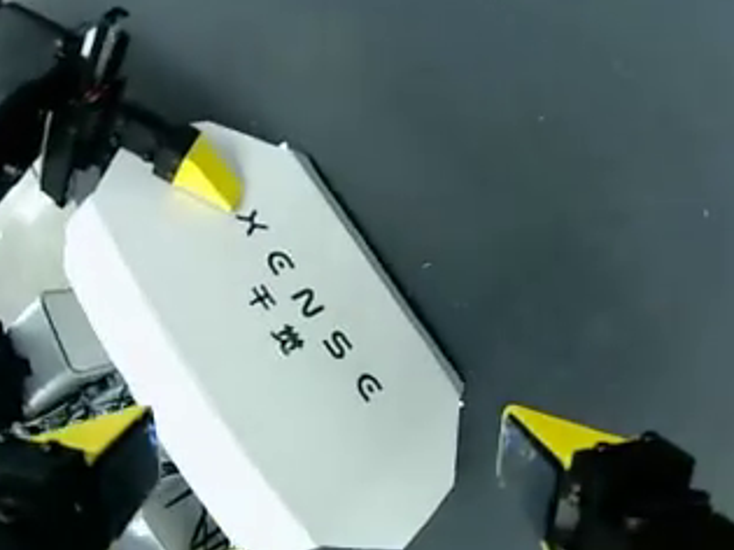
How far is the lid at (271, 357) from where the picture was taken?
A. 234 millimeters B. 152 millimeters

A

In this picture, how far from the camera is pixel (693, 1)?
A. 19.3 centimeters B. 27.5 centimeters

B

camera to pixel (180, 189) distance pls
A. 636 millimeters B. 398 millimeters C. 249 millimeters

C

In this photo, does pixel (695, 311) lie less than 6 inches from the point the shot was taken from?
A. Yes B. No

B

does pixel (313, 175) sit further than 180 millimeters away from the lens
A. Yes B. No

A

